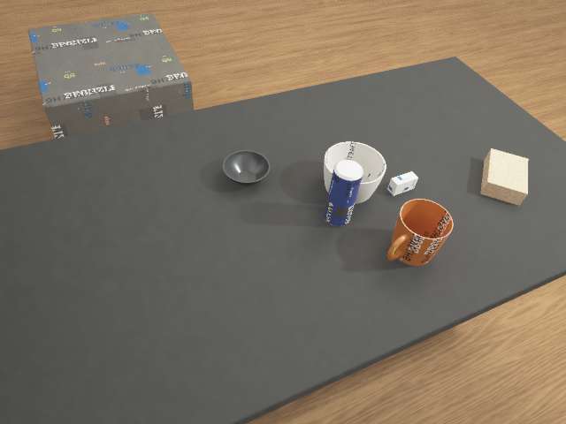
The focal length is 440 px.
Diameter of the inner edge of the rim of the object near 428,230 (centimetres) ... 9
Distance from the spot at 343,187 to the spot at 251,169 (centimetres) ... 25
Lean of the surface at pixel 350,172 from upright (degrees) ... 89
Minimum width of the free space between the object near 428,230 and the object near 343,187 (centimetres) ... 8
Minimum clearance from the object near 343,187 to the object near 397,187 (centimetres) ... 12
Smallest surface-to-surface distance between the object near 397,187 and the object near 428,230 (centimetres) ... 9
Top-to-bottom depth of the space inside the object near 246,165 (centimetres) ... 3
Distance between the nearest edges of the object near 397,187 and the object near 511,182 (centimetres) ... 15
